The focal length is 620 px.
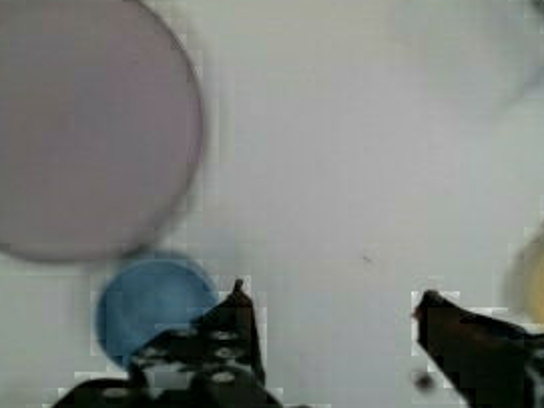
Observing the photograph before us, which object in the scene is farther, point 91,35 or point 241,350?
point 91,35

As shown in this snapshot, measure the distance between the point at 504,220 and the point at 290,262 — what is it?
192 mm

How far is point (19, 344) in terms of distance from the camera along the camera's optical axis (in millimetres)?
519

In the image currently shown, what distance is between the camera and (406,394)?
0.550 metres

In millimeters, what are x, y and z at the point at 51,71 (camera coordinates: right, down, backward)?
(-181, -109, -498)

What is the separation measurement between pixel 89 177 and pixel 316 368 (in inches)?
10.01

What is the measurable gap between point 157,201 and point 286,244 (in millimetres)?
118

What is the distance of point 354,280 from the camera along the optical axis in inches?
21.67

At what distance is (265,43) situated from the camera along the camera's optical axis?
0.551 meters

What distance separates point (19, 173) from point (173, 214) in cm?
13.2

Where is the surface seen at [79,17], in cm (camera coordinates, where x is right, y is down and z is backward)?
(-15.9, -15.4, -50.2)

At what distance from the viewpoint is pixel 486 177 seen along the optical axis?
1.855ft

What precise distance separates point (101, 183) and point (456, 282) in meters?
0.319

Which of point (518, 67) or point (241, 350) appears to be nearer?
point (241, 350)

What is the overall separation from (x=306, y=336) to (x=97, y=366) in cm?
18.2

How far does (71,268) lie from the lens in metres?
0.525

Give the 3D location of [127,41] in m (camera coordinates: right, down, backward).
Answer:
(-0.120, -0.136, -0.510)

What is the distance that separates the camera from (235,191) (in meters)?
0.543

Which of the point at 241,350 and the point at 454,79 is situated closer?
the point at 241,350

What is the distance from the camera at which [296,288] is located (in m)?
0.545

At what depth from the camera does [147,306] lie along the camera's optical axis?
50.0 centimetres
